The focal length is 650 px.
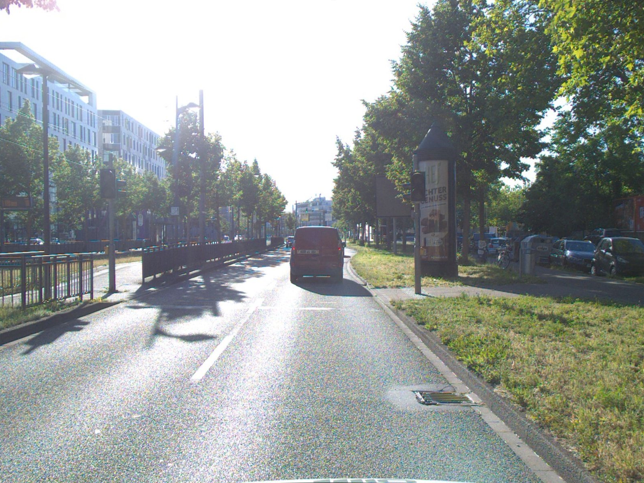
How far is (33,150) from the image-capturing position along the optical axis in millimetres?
40187

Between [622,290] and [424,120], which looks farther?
[424,120]

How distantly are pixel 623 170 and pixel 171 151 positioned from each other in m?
43.1

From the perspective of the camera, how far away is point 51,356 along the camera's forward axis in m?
8.65

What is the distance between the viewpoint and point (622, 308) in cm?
1183

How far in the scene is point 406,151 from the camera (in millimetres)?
29766

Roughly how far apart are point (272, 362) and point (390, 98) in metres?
21.9

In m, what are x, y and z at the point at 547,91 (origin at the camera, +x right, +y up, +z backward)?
(7.23, 4.58, -20.67)

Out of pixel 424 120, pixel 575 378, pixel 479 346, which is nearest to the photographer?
pixel 575 378

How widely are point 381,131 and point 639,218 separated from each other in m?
31.6

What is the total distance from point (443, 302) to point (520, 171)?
15.7 meters

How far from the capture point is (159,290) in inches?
747

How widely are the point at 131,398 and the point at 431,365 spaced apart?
3733 millimetres

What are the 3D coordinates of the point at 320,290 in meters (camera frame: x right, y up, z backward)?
(-0.06, -1.37, -19.19)

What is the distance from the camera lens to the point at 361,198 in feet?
189

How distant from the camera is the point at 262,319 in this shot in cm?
1245

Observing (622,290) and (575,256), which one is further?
(575,256)

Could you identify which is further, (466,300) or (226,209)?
(226,209)

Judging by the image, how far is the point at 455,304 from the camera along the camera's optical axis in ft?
43.5

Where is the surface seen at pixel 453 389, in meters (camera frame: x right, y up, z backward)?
(1.42, -1.52, -6.98)

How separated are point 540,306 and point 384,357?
17.8 ft

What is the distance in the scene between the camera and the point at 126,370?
7.81 metres

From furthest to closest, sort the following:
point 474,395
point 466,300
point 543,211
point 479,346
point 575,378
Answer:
point 543,211
point 466,300
point 479,346
point 474,395
point 575,378
